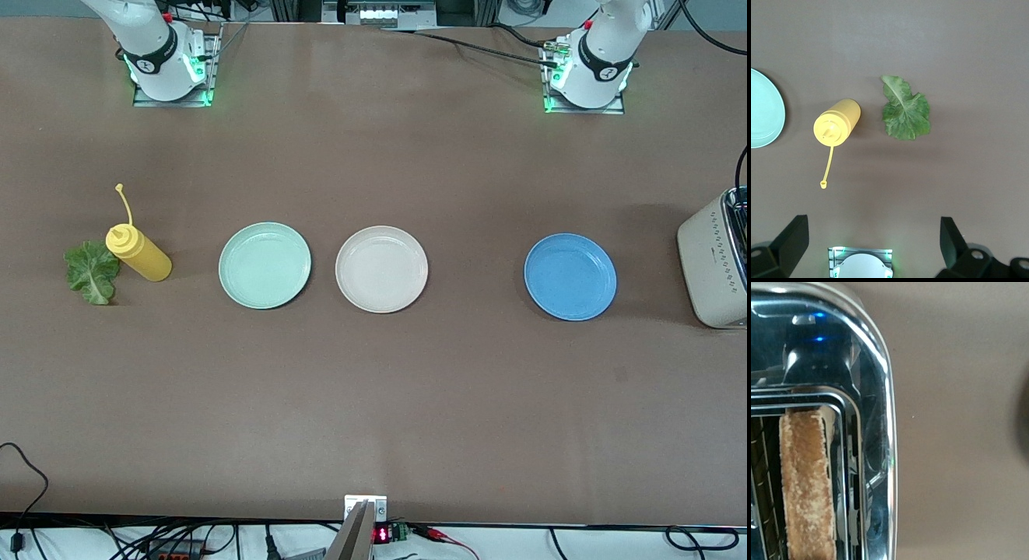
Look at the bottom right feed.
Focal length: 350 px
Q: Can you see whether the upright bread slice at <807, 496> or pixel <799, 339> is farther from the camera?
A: Pixel <799, 339>.
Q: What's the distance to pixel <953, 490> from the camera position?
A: 15.6 in.
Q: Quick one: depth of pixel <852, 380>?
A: 5.7 in.
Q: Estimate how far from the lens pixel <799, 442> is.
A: 4.6 in.
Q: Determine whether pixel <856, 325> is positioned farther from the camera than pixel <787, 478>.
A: Yes.
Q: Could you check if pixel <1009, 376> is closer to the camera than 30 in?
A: Yes.
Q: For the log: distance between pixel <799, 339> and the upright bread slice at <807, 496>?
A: 2.4 in.
